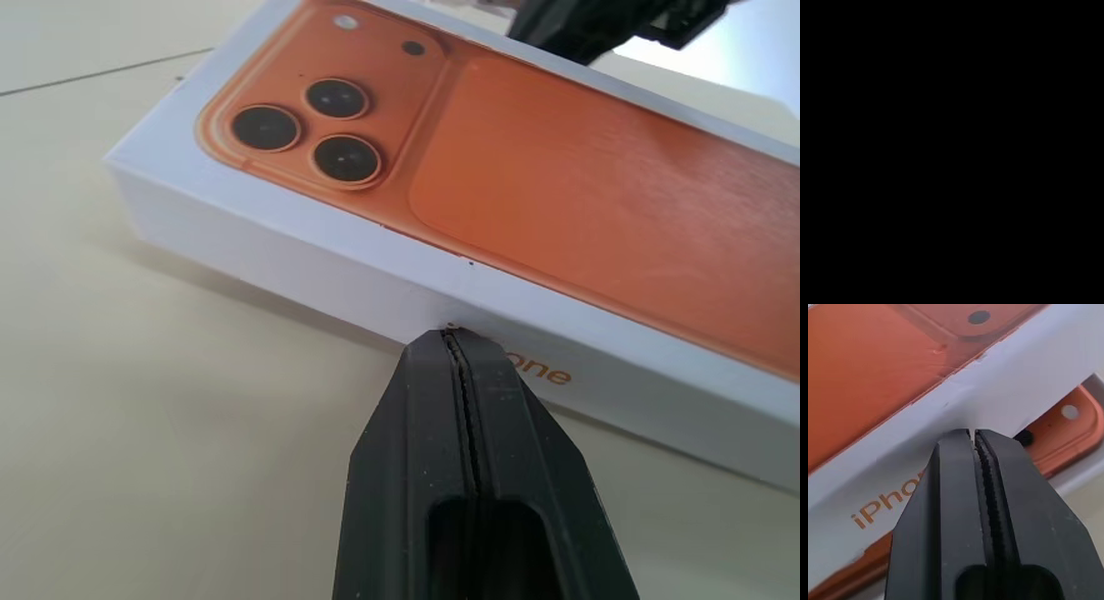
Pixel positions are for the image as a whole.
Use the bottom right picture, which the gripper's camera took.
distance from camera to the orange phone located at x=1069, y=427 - 134 mm
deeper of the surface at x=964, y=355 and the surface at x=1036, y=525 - The surface at x=964, y=355
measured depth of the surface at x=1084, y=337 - 109 mm
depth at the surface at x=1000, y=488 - 72 mm
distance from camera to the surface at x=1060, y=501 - 71 mm
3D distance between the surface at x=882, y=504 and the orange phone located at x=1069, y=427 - 69 mm
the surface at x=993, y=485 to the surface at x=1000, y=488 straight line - 2 mm
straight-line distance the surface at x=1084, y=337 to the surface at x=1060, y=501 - 58 mm
